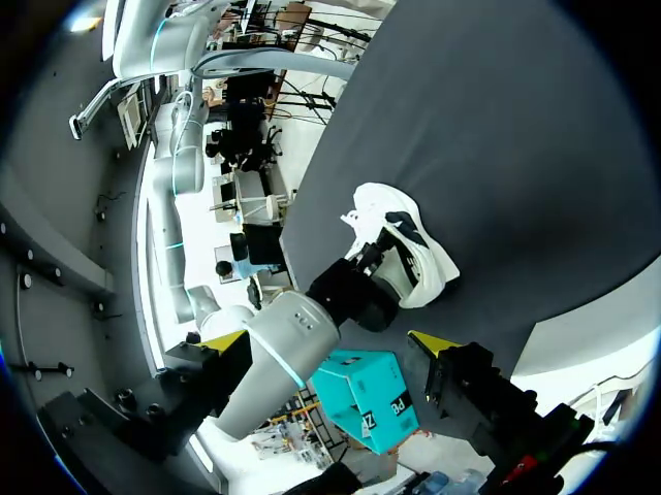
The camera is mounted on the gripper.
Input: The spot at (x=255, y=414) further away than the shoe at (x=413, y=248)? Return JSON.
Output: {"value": false}
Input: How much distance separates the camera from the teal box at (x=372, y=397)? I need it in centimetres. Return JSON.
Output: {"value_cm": 46.4}
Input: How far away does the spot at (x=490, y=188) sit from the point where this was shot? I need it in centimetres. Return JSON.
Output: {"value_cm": 25.4}
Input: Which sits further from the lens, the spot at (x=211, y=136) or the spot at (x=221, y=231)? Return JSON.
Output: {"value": "spot at (x=221, y=231)"}
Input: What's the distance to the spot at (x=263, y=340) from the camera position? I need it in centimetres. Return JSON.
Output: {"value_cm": 19.4}
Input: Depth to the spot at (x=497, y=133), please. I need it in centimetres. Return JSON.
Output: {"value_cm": 21.3}
